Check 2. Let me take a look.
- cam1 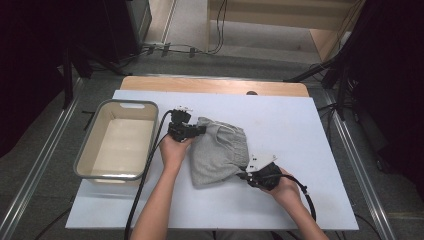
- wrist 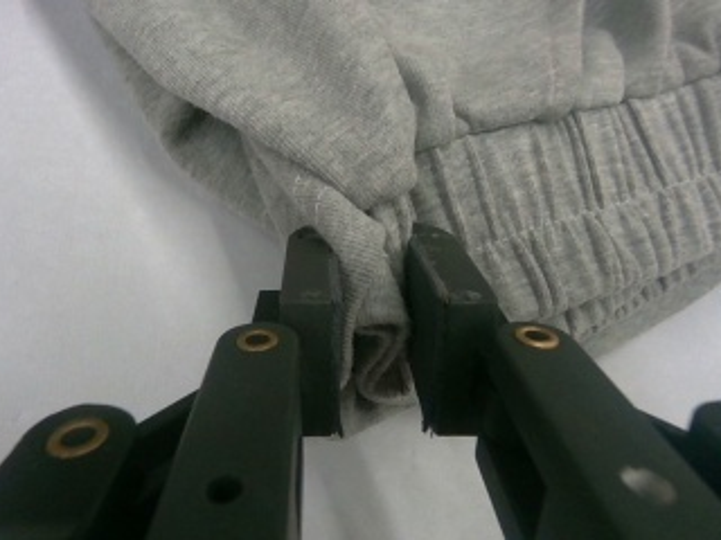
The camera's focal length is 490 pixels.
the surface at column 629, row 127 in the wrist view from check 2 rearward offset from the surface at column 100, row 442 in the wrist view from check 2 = 0.061m
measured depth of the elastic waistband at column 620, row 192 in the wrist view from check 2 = 0.111m
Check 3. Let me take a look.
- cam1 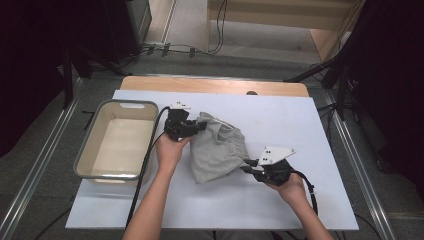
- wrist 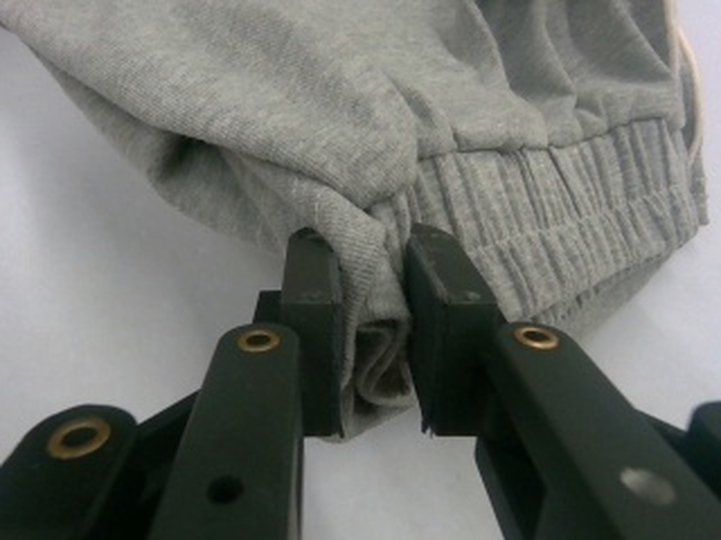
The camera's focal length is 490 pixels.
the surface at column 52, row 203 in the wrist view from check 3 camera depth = 0.180m
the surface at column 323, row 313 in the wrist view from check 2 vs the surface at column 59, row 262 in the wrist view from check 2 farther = The surface at column 59, row 262 in the wrist view from check 2
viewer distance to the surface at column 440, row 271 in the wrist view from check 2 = 0.079m
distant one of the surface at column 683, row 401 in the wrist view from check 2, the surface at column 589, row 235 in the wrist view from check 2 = The surface at column 683, row 401 in the wrist view from check 2
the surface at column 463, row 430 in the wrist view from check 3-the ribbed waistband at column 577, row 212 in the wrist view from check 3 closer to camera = The surface at column 463, row 430 in the wrist view from check 3
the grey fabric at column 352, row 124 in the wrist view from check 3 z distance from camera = 0.104m
